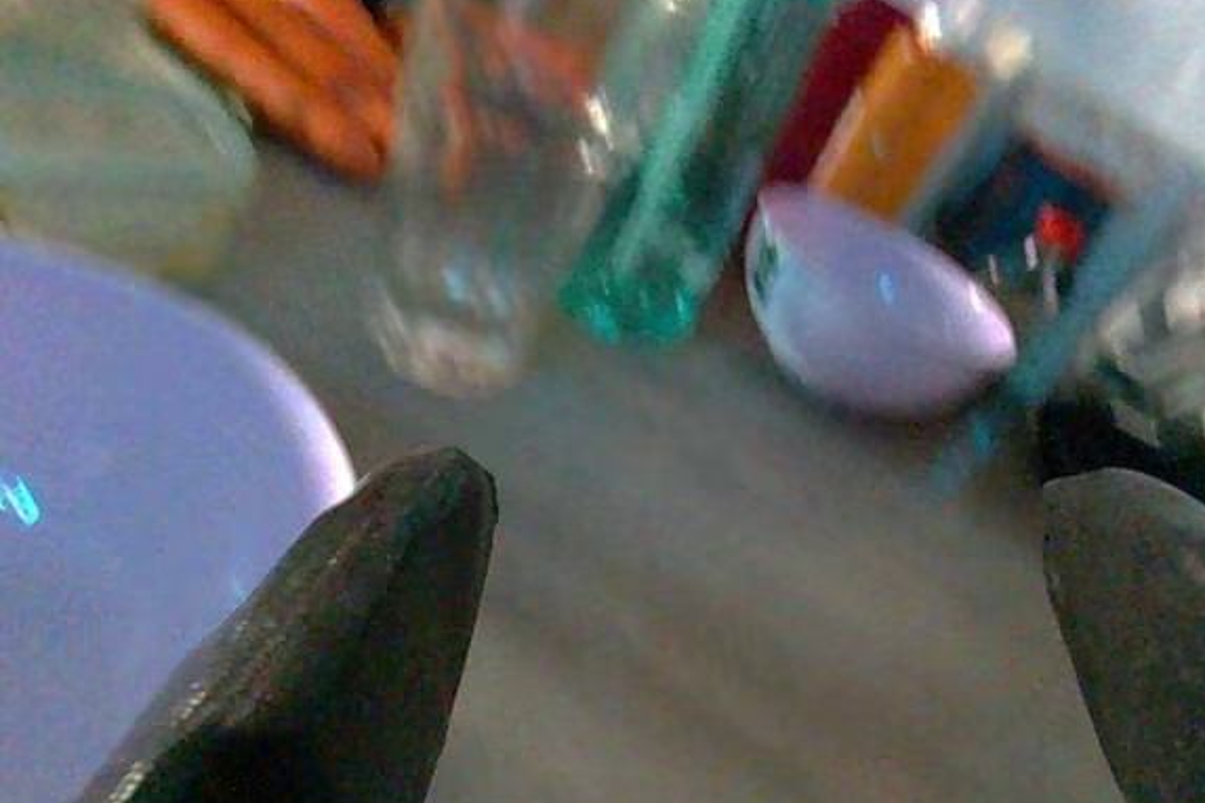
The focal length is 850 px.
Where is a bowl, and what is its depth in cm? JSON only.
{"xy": [867, 314], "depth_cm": 35.3}
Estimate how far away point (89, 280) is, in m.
0.16
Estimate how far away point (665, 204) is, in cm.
32.4
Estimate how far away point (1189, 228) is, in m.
0.45
